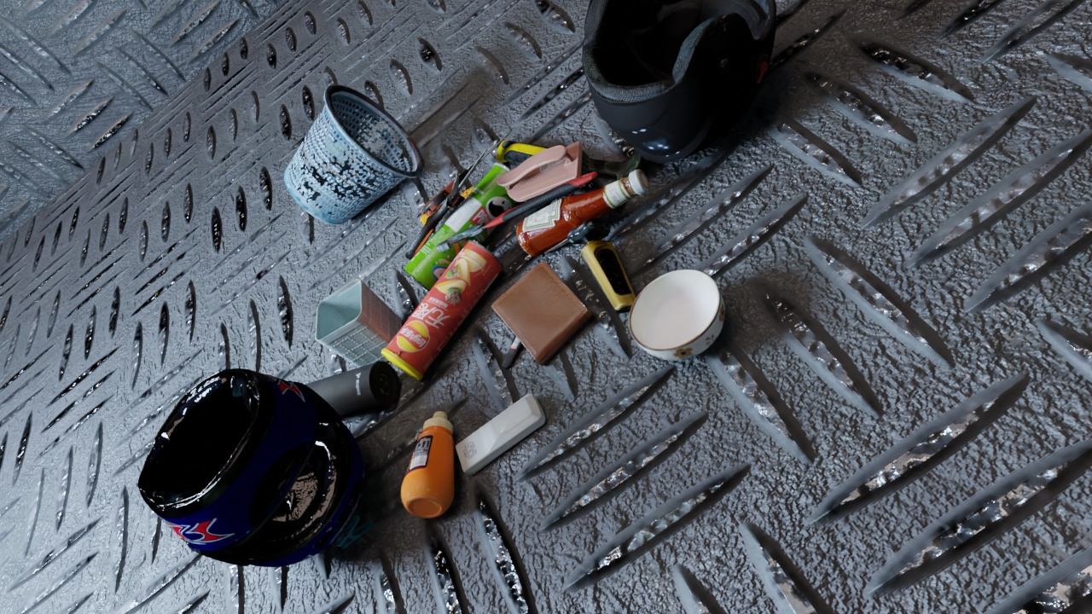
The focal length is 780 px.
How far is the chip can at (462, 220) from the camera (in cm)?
125.5
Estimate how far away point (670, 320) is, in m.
0.889
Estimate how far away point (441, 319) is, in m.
1.131
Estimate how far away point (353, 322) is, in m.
1.171
